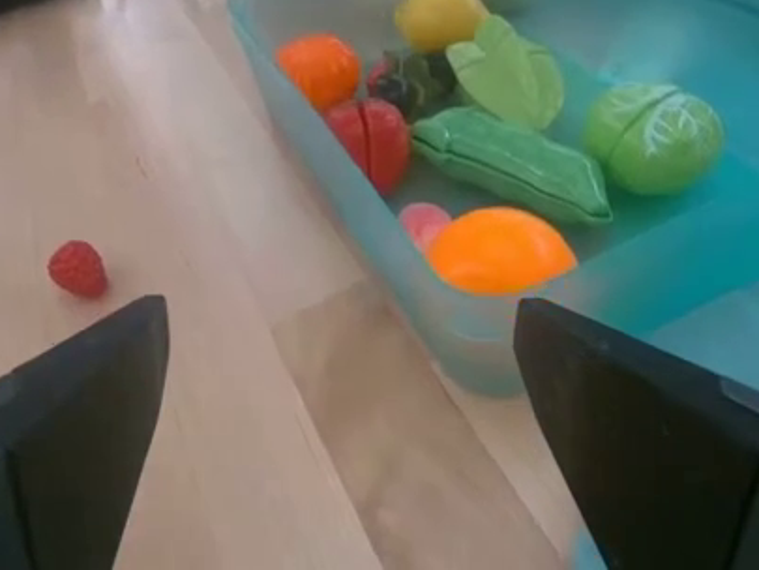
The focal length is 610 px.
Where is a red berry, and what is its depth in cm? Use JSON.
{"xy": [75, 263], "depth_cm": 28.0}
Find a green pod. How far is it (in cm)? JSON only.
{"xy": [488, 154], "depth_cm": 26.7}
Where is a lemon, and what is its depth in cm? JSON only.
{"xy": [441, 14], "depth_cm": 34.6}
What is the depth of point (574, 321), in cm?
9.3
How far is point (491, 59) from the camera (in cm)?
29.7
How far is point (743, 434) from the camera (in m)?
0.061
